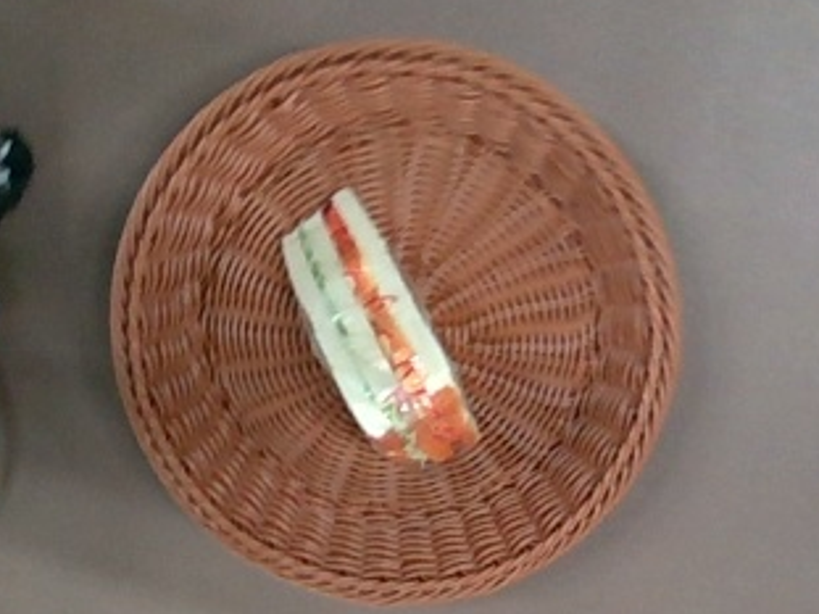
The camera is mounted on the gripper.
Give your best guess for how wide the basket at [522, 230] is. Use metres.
Just about 0.290 m.

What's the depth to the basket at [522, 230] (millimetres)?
Estimated at 543 mm.

